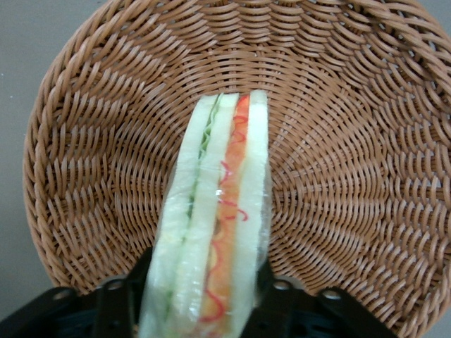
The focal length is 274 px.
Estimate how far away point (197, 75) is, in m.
0.196
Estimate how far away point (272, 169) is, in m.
0.209
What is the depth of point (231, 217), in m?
0.132
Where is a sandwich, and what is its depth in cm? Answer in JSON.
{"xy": [211, 232], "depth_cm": 12.8}
